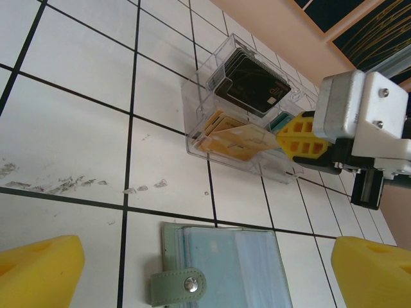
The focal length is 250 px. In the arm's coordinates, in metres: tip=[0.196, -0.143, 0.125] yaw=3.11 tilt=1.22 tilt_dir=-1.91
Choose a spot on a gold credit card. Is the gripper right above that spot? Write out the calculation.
Gold credit card: at (241, 140)
Where the gripper would land: (91, 289)
Offset right in the image ≈ 0.121 m
Offset up in the image ≈ 0.170 m
Image right, in the arm's axes = (cos(yaw), sin(yaw)) = (cos(3.11), sin(3.11)) = (-1.000, 0.032)
Image up, in the arm's axes = (-sin(yaw), cos(yaw)) = (-0.032, -1.000)
Move = offset right · image right + offset up · image up = 0.121 · (-1.000, 0.032) + 0.170 · (-0.032, -1.000) = (-0.126, -0.166) m
Goal = tip + move = (0.196, -0.143) + (-0.126, -0.166) = (0.070, -0.309) m
Length of the move = √((-0.126)² + (-0.166)²) = 0.208 m
Lined up (within 0.02 m)? 0.208 ≥ 0.02, so no
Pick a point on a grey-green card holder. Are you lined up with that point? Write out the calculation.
Grey-green card holder: at (218, 266)
Where the gripper would land: (91, 289)
Offset right in the image ≈ 0.105 m
Offset up in the image ≈ 0.029 m
Image right, in the arm's axes = (cos(yaw), sin(yaw)) = (cos(3.11), sin(3.11)) = (-1.000, 0.032)
Image up, in the arm's axes = (-sin(yaw), cos(yaw)) = (-0.032, -1.000)
Move = offset right · image right + offset up · image up = 0.105 · (-1.000, 0.032) + 0.029 · (-0.032, -1.000) = (-0.106, -0.026) m
Goal = tip + move = (0.196, -0.143) + (-0.106, -0.026) = (0.090, -0.169) m
Length of the move = √((-0.106)² + (-0.026)²) = 0.109 m
Lined up (within 0.02 m)? 0.109 ≥ 0.02, so no
